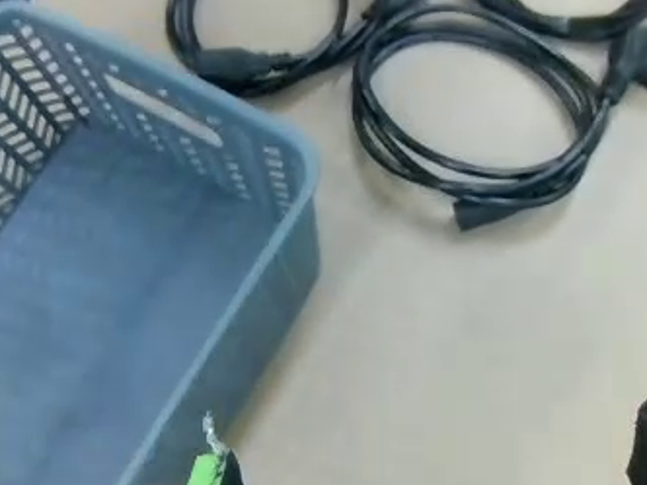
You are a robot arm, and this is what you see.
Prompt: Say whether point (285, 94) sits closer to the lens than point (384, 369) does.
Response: no

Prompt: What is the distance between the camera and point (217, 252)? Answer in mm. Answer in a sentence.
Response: Looking through the camera, point (217, 252) is about 425 millimeters away.

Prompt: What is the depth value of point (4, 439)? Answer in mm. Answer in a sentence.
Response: Point (4, 439) has a depth from the camera of 404 millimeters.

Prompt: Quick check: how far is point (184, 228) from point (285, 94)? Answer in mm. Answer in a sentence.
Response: The segment joining point (184, 228) and point (285, 94) has a length of 112 millimeters.

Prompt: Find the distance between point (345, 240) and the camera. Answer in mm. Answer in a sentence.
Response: Point (345, 240) lies at roughly 425 millimeters from the camera.

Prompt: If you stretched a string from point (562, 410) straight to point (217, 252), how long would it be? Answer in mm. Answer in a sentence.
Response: Point (217, 252) lies at a distance from point (562, 410) of about 224 millimeters.

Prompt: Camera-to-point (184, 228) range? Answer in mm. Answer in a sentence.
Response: Measured from the camera, point (184, 228) is 432 millimeters away.

